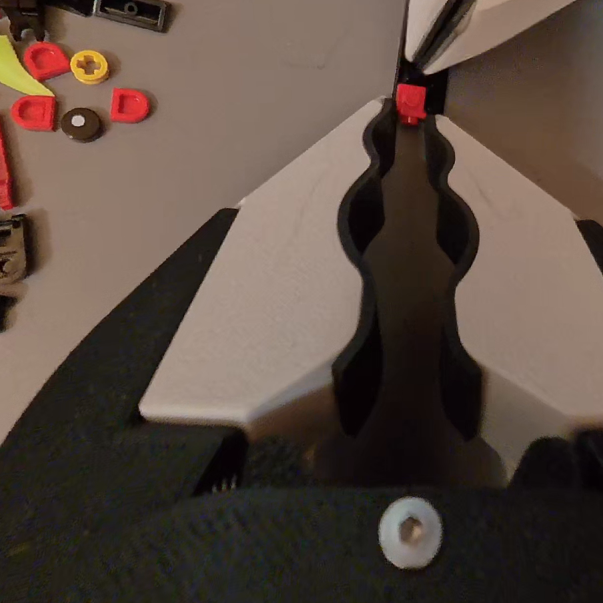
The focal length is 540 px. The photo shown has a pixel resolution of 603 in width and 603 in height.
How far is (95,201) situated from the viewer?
5.30 inches

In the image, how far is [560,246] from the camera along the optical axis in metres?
0.082

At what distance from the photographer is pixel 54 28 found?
0.432 feet

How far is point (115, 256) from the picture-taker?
13.5 cm

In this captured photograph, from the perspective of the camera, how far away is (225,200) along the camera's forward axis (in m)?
0.140

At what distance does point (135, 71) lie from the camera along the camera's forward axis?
13.5cm

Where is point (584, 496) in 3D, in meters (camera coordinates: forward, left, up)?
(0.055, -0.029, -0.019)

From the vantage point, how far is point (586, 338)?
7.0 centimetres

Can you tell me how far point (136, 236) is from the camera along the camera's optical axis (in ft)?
0.447

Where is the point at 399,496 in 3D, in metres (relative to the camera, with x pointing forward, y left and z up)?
(0.059, -0.011, -0.018)

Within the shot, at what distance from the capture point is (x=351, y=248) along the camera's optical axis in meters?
0.090
